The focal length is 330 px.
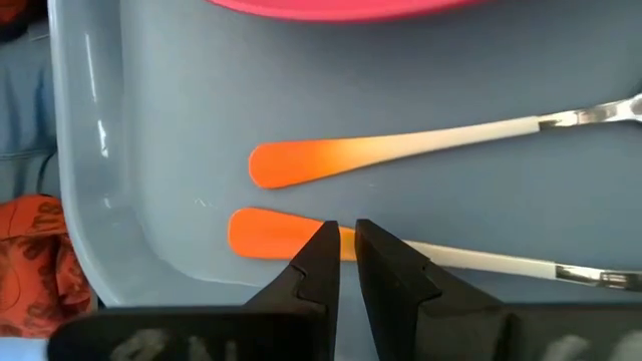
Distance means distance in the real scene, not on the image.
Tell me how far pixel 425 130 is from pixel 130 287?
0.426 ft

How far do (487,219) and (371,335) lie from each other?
0.172ft

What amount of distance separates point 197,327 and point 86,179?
13.8 cm

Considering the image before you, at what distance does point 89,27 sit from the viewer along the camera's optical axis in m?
0.139

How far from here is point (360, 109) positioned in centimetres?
10.7

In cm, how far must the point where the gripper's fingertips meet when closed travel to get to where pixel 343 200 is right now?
1.3

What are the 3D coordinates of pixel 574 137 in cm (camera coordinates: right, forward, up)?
(6.7, 8.5, 1.1)

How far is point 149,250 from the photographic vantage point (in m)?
0.144

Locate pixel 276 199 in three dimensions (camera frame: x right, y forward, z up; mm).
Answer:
(-16, 121, -7)

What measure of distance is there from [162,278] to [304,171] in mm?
79

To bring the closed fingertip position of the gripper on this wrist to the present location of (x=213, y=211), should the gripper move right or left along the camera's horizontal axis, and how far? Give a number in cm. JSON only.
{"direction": "left", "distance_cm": 5.4}

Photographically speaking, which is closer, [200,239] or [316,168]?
[316,168]

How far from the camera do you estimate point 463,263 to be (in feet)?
0.311

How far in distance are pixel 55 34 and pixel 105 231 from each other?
0.084m

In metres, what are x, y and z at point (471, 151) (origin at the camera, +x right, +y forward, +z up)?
(0.044, 0.095, 0.008)

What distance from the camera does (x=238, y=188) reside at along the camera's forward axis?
0.418ft

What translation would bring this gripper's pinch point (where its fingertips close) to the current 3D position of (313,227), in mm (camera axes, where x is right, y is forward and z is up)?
(-13, 4, 3)

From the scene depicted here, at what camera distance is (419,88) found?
0.100 meters

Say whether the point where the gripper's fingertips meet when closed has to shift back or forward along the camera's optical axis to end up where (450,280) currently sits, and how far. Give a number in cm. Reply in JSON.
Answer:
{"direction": "back", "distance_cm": 4.2}

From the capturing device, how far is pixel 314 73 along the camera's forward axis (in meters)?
0.113

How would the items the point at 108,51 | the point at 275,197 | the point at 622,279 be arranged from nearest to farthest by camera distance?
the point at 622,279
the point at 275,197
the point at 108,51

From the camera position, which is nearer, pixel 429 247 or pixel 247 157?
pixel 429 247

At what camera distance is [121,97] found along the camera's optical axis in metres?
0.145

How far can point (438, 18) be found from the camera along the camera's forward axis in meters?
0.098

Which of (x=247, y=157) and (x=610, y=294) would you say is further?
(x=247, y=157)

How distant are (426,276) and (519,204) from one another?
0.042 meters

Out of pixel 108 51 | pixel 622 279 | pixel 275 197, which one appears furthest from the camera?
pixel 108 51
